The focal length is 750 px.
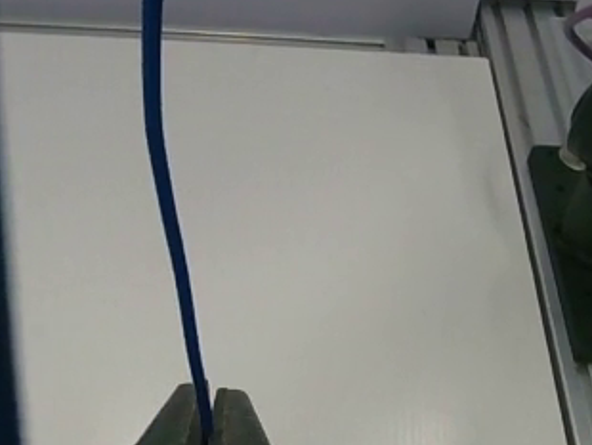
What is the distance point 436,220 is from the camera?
0.562 meters

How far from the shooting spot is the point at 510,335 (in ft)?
1.613

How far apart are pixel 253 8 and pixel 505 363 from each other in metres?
0.448

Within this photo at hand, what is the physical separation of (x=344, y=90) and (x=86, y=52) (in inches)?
9.24

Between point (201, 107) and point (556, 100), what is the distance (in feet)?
0.983

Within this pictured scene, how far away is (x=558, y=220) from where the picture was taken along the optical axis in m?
0.550

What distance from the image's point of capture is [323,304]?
1.638ft

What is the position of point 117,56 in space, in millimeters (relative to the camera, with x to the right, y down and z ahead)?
(-162, -148, 686)

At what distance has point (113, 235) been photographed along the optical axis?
0.530 meters

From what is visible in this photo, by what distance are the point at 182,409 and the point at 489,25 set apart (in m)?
0.683

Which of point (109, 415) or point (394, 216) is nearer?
point (109, 415)

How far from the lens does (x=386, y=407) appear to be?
44.5 centimetres

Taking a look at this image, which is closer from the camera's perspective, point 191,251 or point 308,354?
point 308,354

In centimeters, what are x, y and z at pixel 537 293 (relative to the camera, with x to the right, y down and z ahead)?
(16.6, 5.0, 52.5)

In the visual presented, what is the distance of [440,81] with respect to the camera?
0.685 meters

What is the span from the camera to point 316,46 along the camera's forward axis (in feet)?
2.502

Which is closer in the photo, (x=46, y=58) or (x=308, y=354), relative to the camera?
(x=308, y=354)

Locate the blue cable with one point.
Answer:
(157,136)
